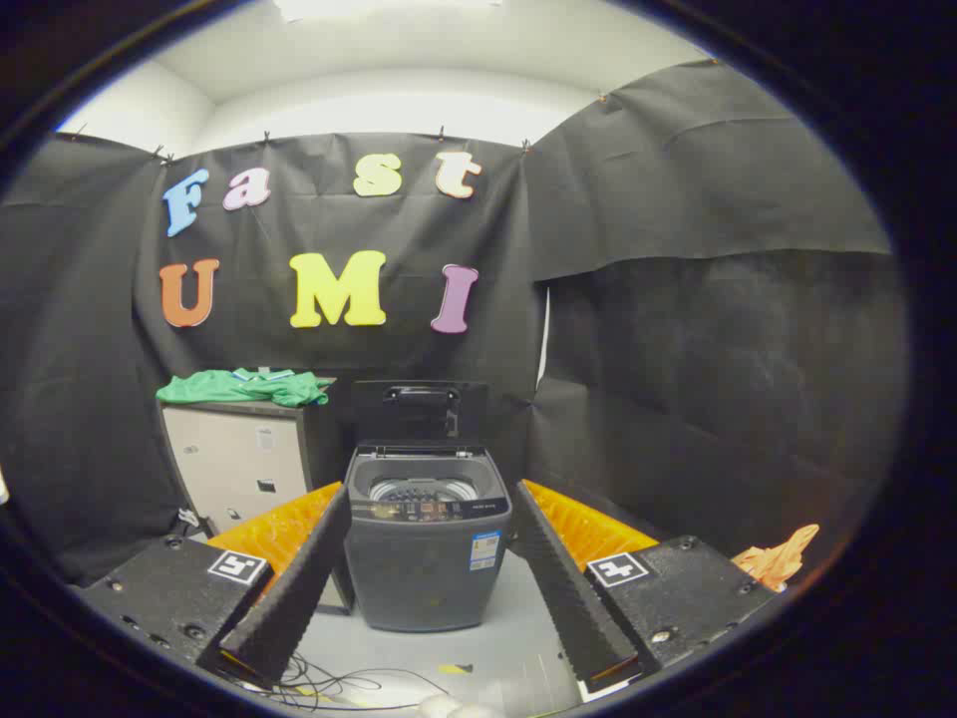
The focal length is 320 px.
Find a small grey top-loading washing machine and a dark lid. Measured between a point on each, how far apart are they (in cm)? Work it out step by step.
Small grey top-loading washing machine: pixel (428, 569), depth ≈ 58.4 cm
Dark lid: pixel (415, 412), depth ≈ 85.0 cm
Difference across the image ≈ 39.2 cm
Depth difference = 85.0 − 58.4 = 26.6 cm
Distance = √(difference across the image² + depth difference²) = √(39.2² + 26.6²) = 47.4 cm
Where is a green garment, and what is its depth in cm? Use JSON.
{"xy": [215, 385], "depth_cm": 61.9}
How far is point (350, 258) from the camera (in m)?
1.098
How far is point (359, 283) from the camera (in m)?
1.119
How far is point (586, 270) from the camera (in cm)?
89.0
